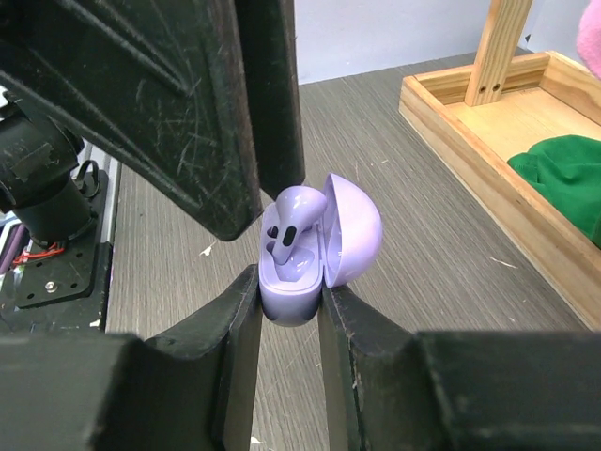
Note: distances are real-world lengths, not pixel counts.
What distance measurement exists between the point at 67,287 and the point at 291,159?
33.1cm

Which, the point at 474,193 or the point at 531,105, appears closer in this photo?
the point at 474,193

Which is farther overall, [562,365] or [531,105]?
[531,105]

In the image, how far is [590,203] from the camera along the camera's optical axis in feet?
1.188

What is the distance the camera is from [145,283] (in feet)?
1.190

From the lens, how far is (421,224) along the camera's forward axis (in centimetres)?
38.9

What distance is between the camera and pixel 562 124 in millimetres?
484

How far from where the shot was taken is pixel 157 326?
1.077ft

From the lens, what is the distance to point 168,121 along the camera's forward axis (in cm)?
8.4

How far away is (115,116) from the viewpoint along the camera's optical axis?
86 millimetres

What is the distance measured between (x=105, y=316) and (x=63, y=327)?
0.119 feet

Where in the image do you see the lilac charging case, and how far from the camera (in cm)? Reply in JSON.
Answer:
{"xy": [300, 287], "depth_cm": 11.1}

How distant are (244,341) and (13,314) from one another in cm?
35.7

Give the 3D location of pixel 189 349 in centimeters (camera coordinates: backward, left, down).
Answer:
(-6.8, 2.0, 2.2)

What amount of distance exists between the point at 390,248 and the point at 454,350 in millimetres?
346

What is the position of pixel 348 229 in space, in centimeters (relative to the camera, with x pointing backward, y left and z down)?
(-10.9, -1.6, 0.0)

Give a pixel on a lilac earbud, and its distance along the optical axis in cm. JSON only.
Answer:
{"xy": [293, 224], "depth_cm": 11.6}

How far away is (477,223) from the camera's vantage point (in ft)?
1.261

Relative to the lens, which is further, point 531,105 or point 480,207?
point 531,105
